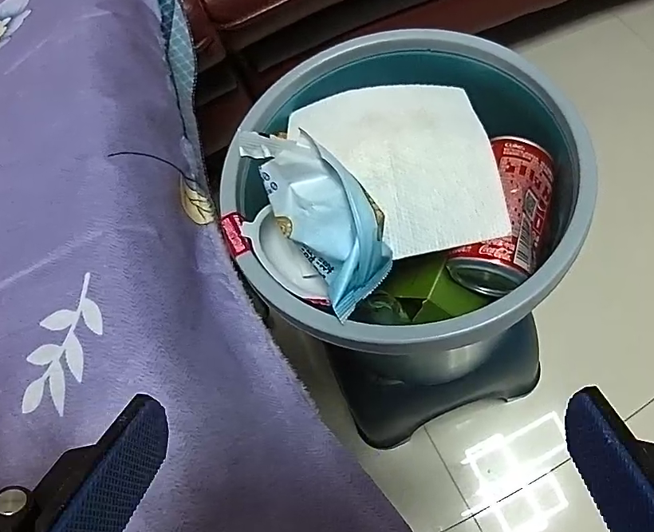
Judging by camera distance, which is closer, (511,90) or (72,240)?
(72,240)

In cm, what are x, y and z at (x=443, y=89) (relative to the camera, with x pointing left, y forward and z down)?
(-8.2, 33.0, -12.7)

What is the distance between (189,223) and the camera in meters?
0.305

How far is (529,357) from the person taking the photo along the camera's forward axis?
0.556 meters

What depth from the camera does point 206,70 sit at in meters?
0.600

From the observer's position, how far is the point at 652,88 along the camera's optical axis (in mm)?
746

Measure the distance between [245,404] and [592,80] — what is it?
2.862 feet

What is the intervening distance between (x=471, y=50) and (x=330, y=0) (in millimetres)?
327

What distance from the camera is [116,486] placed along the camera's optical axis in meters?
0.086

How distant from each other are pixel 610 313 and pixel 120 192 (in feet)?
2.109

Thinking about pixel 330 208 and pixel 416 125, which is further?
pixel 416 125

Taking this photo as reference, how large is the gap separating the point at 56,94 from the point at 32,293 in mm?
162

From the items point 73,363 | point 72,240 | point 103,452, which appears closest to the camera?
point 103,452

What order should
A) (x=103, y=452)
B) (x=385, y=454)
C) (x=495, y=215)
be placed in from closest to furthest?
1. (x=103, y=452)
2. (x=495, y=215)
3. (x=385, y=454)

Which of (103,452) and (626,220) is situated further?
(626,220)

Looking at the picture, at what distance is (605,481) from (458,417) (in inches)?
22.65

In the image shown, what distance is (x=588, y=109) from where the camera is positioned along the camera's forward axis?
759 millimetres

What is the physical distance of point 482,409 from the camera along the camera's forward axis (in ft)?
2.014

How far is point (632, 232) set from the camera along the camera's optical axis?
2.145ft

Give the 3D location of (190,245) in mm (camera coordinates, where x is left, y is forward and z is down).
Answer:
(83, 289, -12)

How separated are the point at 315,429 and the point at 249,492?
0.179ft

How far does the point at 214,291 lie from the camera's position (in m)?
0.284

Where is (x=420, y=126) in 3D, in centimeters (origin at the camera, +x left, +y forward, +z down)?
(-6.0, 30.6, -9.1)
